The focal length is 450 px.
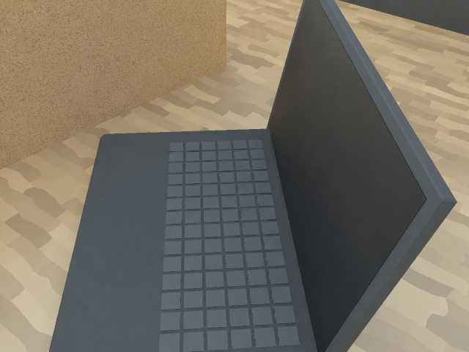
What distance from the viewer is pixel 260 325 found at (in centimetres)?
36.5

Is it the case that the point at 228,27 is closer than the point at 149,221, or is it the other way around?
the point at 149,221

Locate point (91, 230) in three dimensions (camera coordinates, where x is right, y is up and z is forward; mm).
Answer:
(-141, -54, 437)

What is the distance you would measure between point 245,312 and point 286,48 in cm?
50.6

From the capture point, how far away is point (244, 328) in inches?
14.31

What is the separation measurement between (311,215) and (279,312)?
0.280 ft

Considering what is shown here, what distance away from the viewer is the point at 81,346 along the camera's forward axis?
1.149 feet

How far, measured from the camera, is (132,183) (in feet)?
1.597

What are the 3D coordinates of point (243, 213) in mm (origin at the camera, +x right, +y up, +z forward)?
(9, -39, 455)

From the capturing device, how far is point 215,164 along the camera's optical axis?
0.510 metres

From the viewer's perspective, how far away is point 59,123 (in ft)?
1.781

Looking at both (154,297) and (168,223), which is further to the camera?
(168,223)

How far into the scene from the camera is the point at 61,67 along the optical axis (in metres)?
0.508

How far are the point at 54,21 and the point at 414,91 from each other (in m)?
0.493

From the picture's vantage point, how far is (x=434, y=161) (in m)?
0.540

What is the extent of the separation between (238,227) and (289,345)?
127 millimetres

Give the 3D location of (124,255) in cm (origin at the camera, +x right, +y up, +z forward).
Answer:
(-10.3, -7.4, 41.6)

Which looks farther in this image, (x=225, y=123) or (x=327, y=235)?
(x=225, y=123)

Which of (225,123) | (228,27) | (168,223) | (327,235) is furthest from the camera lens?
(228,27)

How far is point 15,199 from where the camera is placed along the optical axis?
48.4cm

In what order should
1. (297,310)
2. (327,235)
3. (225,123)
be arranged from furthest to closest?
1. (225,123)
2. (297,310)
3. (327,235)

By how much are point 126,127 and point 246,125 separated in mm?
157

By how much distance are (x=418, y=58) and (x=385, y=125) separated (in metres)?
0.534
